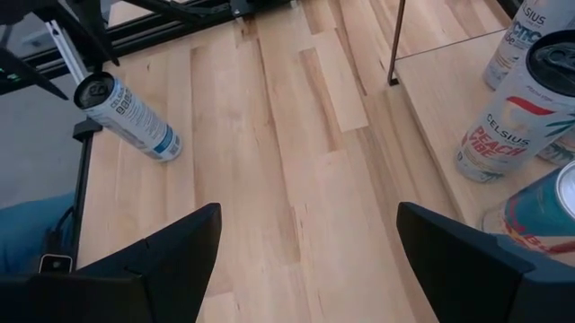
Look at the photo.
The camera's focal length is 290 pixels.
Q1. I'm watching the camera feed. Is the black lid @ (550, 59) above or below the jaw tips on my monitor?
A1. In the photo, the black lid @ (550, 59) is above the jaw tips.

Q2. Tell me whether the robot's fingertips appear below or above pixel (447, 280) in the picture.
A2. The robot's fingertips appear above pixel (447, 280) in the picture.

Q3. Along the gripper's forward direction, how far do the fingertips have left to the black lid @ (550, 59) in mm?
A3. 106 mm from the fingertips.

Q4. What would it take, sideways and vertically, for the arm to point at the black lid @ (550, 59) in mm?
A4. Approximately 163 mm right and 53 mm up.

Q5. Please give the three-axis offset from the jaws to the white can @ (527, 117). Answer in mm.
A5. Estimate: 161 mm right, 14 mm up and 109 mm forward.

